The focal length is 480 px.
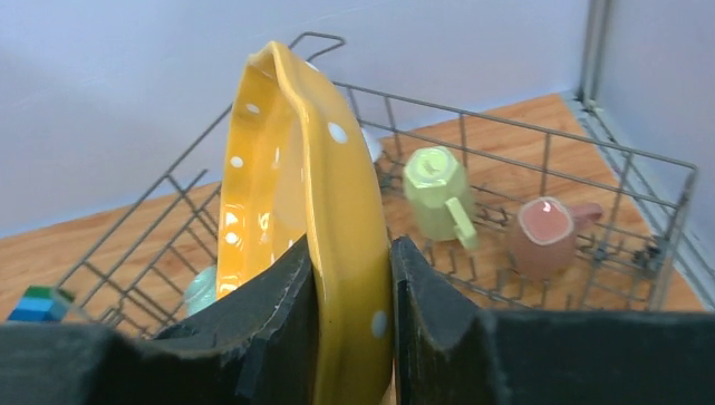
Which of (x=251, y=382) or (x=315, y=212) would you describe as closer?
(x=251, y=382)

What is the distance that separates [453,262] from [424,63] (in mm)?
320

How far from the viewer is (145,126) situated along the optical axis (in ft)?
2.495

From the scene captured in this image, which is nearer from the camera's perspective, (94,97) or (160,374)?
(160,374)

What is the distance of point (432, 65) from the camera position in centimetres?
74.7

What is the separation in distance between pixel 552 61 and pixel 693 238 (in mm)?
343

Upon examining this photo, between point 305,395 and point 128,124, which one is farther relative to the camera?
point 128,124

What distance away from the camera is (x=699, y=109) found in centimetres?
55.0

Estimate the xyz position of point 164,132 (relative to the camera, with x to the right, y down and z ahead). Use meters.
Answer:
(-0.309, -0.113, 0.774)

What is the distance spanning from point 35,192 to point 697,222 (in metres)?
1.023

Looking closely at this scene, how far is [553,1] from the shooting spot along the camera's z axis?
2.260ft

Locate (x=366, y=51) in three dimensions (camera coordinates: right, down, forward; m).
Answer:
(0.014, -0.228, 0.715)

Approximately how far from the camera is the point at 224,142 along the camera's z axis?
0.804m

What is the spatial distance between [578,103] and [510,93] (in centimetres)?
11.8

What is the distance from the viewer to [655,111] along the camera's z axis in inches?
25.17

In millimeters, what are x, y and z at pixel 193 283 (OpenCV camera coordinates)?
(-190, 94, 567)

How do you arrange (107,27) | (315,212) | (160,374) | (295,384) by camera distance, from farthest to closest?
(107,27), (315,212), (295,384), (160,374)

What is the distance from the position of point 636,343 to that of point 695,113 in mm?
666

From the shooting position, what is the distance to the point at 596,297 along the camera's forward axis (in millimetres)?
548

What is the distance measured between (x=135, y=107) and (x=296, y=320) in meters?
0.737

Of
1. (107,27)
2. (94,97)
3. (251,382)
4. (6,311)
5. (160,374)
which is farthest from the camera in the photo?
(6,311)

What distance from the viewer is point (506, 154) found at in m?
0.734

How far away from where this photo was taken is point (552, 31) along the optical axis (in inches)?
28.60
